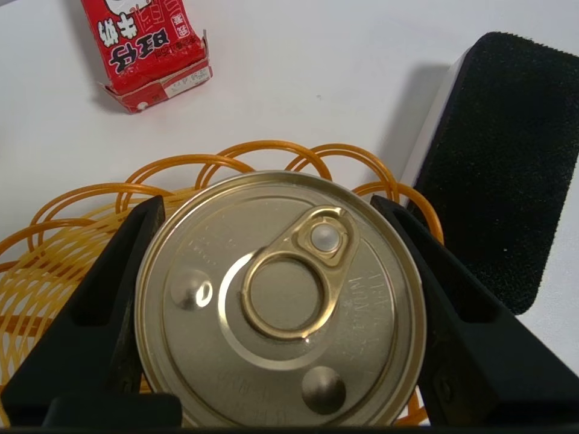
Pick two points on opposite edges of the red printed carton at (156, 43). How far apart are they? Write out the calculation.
Actual size: about 4.9 cm
Edges: (101, 58), (195, 33)
Size in pixels = sqrt((195 - 101)^2 + (58 - 33)^2) = 97 px
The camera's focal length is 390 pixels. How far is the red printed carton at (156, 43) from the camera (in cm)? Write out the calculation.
Depth = focal length * actual size / size in pixels = 390 * 4.9 / 97 = 19.7 cm
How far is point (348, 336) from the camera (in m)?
0.082
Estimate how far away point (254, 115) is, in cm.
21.5
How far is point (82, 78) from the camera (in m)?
0.225
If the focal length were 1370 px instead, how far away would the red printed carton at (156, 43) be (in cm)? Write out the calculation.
Depth = focal length * actual size / size in pixels = 1370 * 4.9 / 97 = 69.2 cm
